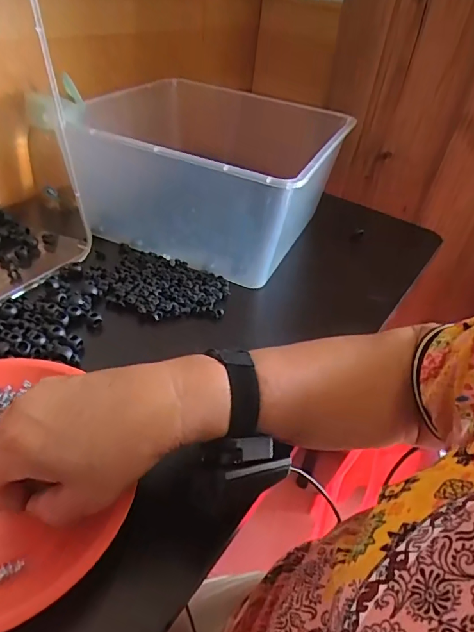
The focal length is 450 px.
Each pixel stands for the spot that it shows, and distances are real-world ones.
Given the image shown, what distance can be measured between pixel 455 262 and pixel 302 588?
725 millimetres

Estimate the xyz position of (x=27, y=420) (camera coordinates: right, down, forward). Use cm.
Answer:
(-11.4, 5.7, 24.5)

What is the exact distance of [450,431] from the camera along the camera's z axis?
289mm

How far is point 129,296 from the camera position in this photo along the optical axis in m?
0.475

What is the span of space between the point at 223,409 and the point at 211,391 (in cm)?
1.3

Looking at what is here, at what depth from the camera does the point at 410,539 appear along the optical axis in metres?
0.189

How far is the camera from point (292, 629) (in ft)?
0.818

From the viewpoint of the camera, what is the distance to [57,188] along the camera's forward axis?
1.976ft

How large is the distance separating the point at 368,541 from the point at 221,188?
338 mm

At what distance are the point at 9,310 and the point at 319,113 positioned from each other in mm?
485

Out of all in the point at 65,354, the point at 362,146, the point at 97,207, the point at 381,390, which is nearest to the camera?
the point at 381,390

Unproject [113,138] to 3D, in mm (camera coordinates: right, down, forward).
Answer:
(-126, -180, 458)

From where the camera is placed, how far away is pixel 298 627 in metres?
0.246

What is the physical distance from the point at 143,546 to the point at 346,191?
0.676 m

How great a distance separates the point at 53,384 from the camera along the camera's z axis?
0.265 metres

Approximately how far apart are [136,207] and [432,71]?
1.823 ft

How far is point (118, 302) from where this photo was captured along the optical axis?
46.4 centimetres

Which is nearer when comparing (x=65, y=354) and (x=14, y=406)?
(x=14, y=406)

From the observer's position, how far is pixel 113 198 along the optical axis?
1.728 feet

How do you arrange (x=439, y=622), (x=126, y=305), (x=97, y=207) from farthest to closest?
1. (x=97, y=207)
2. (x=126, y=305)
3. (x=439, y=622)

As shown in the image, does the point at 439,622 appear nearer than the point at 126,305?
Yes

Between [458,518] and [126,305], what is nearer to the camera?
[458,518]

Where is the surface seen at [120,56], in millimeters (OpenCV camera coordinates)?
(-179, -399, 696)
